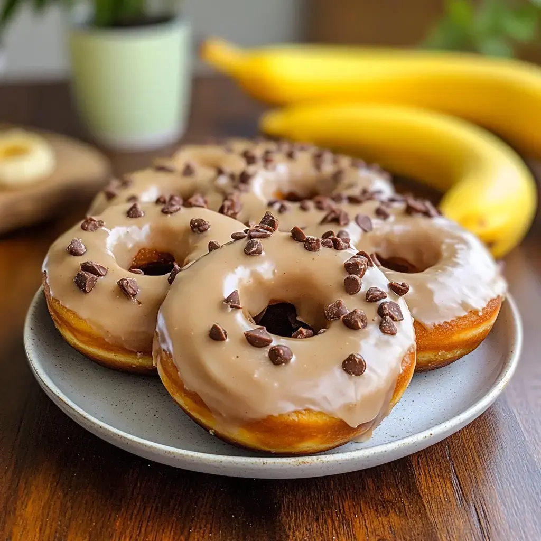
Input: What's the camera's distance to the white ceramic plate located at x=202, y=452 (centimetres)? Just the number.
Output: 36.3
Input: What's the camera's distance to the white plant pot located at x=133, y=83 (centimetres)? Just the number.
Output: 63.8
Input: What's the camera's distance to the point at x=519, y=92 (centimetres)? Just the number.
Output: 63.4
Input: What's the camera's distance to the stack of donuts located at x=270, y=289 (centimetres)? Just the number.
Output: 38.5
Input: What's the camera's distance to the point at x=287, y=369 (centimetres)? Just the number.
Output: 35.3
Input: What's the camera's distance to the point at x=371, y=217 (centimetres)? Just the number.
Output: 43.9
